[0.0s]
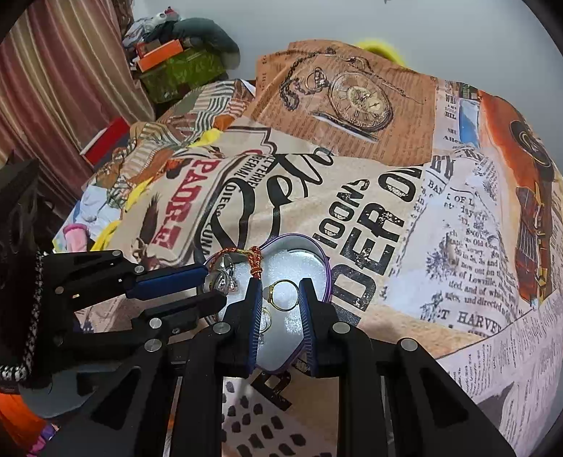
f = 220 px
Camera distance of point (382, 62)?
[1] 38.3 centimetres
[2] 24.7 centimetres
1

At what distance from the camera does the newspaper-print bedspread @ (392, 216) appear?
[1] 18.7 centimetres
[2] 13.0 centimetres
1

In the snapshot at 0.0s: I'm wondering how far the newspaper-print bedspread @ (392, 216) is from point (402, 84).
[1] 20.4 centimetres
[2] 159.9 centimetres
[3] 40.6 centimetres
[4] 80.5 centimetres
3

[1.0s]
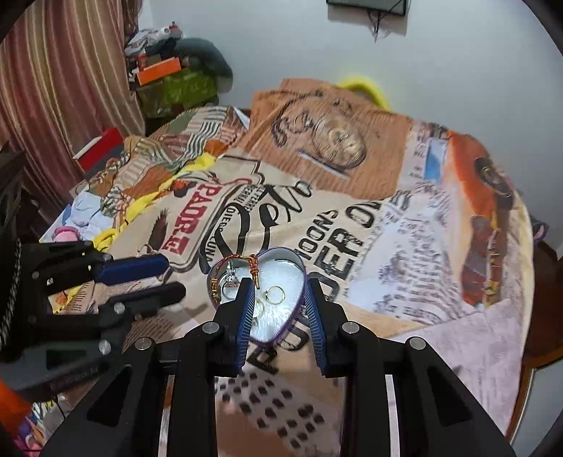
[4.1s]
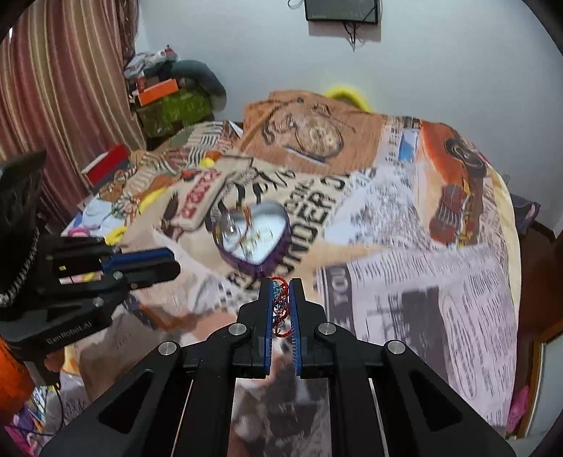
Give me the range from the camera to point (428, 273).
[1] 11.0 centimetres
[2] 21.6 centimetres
2

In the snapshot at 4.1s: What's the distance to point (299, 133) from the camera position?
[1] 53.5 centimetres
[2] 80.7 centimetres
1

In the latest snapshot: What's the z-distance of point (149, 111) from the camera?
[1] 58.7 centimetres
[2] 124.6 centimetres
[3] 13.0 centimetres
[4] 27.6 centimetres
2

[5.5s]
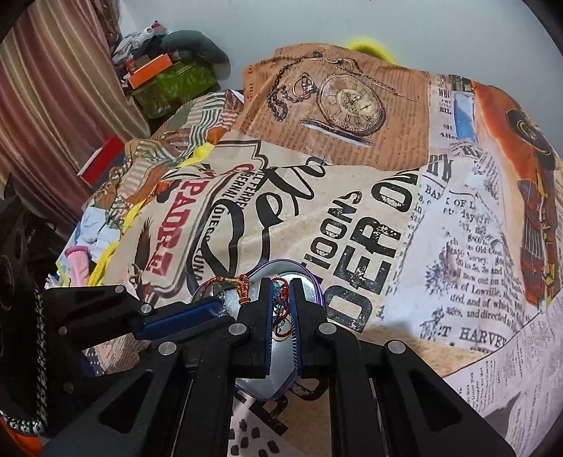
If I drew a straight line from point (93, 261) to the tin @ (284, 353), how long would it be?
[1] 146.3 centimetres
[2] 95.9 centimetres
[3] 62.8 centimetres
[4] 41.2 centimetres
3

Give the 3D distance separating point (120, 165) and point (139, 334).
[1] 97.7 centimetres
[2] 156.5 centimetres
1

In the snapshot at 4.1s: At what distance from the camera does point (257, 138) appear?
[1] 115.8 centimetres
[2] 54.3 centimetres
2

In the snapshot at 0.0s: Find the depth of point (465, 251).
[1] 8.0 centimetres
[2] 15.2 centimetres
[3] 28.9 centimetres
2

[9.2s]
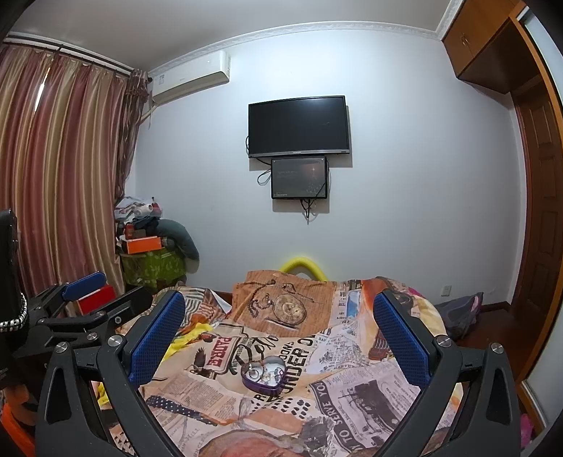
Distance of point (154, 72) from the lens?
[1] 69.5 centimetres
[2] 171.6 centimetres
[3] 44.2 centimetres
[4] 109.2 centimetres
2

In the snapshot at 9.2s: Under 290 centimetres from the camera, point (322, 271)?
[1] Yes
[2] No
1

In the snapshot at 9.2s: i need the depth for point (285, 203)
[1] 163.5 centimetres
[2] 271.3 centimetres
1

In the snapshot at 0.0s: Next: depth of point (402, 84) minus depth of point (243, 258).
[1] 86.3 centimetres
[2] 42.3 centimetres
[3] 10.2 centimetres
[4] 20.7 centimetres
4

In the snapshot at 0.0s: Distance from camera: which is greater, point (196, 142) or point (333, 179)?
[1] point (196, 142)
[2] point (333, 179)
1

